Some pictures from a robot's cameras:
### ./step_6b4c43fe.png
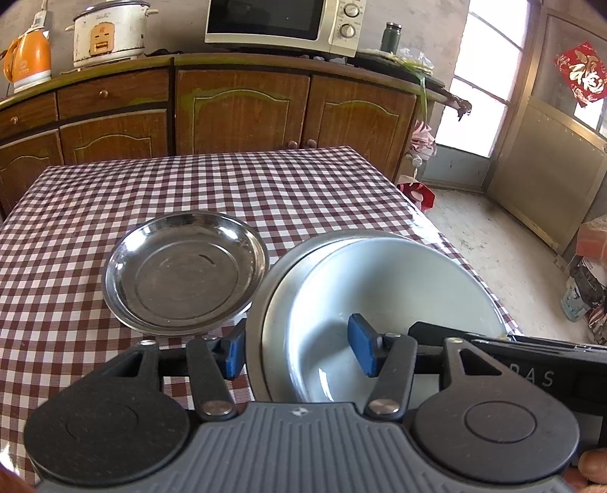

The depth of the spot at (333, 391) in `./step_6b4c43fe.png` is 14 centimeters.
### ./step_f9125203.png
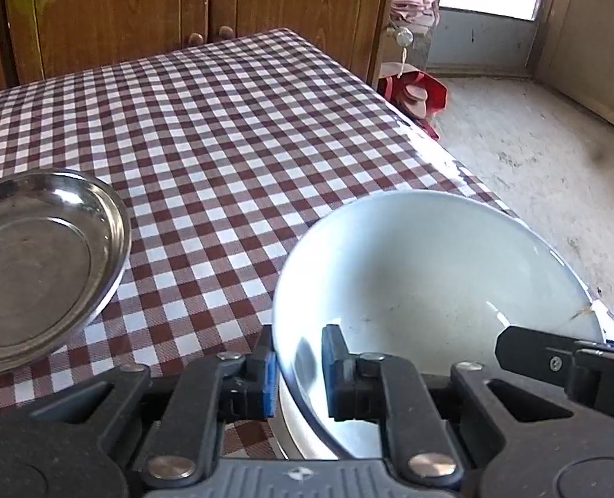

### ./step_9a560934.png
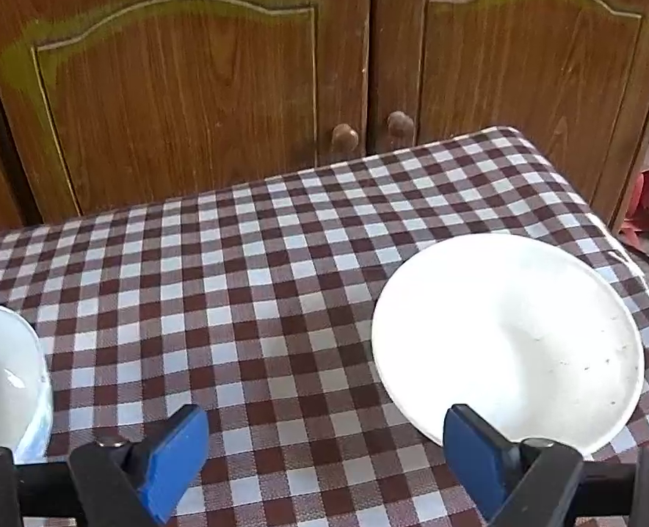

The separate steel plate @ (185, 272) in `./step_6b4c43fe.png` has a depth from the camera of 35 centimeters.
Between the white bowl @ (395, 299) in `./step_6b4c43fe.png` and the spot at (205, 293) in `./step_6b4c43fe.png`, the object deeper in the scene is the spot at (205, 293) in `./step_6b4c43fe.png`.
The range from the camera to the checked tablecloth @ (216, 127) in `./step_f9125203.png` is 50 centimeters.
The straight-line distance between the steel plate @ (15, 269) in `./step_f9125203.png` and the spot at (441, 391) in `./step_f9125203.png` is 35 centimeters.
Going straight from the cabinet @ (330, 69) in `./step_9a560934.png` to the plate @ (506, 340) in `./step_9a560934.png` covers 32 centimeters.
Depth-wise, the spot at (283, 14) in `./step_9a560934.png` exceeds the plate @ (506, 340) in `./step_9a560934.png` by 14 centimeters.
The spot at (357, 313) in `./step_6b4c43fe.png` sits 15 centimeters from the camera.
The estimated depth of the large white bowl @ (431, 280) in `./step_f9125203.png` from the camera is 19 centimeters.
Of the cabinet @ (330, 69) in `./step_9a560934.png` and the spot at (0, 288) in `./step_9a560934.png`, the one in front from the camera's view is the spot at (0, 288) in `./step_9a560934.png`.
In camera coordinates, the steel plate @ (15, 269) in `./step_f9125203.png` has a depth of 31 centimeters.
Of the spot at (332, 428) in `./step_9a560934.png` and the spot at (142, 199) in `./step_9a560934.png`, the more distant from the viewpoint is the spot at (142, 199) in `./step_9a560934.png`.
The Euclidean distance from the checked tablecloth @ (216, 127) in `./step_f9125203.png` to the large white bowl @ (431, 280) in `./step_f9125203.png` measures 38 centimeters.
